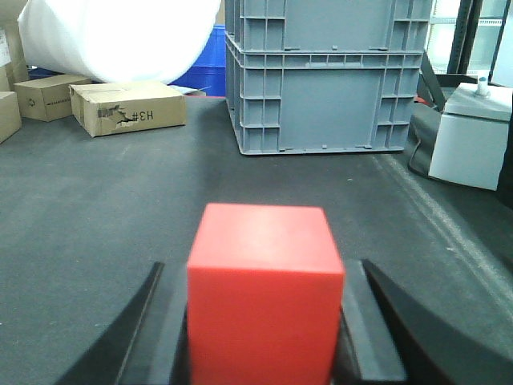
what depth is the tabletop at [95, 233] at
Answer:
Around 23.5 inches.
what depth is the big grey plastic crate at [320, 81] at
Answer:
Around 33.1 inches.
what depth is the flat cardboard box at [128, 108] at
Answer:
Around 39.5 inches.
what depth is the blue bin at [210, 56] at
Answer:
Around 62.1 inches.
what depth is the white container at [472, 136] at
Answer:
Around 28.3 inches.
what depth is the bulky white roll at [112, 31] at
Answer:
Around 45.1 inches.
